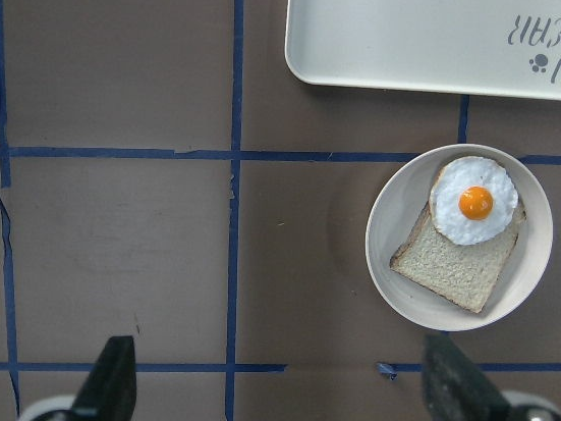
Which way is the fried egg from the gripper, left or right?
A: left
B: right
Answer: B
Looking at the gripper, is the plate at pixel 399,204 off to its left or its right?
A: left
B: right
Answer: B
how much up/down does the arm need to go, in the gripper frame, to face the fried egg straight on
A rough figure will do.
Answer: 3 mm up
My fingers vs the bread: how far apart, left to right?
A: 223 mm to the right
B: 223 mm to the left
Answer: A
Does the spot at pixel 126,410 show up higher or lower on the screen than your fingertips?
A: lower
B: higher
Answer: A
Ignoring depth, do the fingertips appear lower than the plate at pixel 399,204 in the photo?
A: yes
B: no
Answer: A
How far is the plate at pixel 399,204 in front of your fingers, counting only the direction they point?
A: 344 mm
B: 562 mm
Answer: A
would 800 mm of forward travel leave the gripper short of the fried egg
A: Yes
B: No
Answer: B
